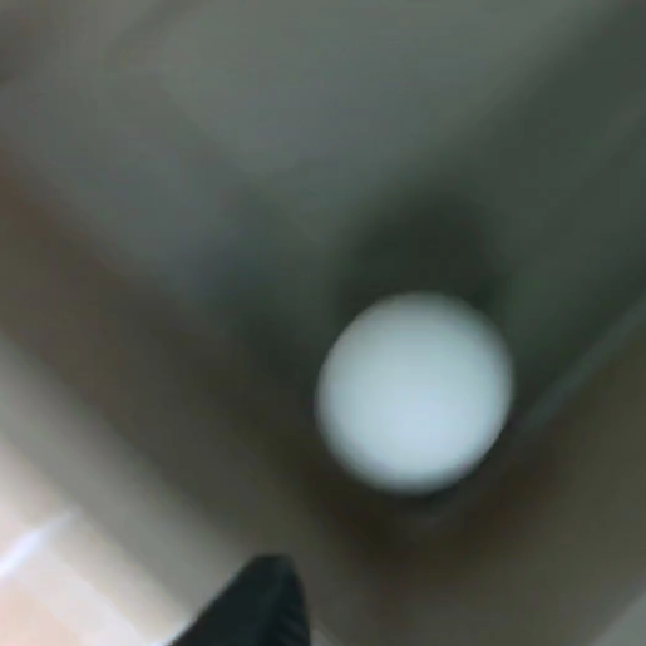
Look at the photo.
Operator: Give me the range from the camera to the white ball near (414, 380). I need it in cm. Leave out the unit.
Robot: 24.0
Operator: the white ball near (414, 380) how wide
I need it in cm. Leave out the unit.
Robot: 4.1
